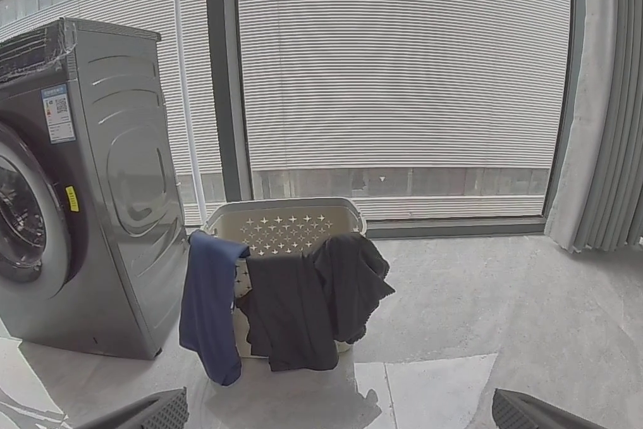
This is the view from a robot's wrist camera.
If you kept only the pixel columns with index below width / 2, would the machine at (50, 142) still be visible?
yes

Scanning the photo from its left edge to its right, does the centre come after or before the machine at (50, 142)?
after

